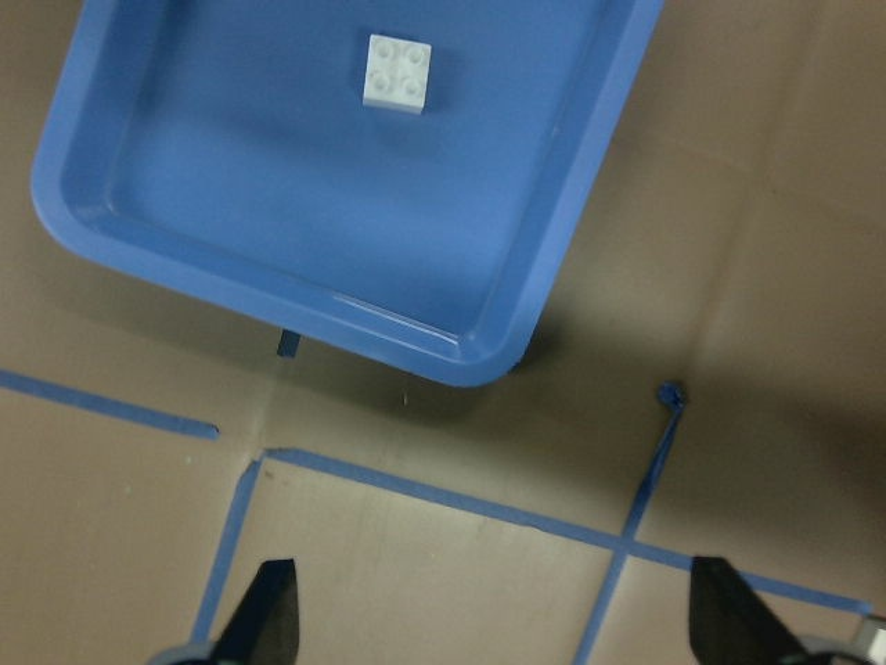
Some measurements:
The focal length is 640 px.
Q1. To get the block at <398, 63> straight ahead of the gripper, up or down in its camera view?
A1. up

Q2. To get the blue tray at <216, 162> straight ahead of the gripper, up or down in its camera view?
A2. up

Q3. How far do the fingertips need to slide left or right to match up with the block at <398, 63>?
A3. left 39 millimetres

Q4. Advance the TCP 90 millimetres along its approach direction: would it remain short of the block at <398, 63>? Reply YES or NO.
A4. YES

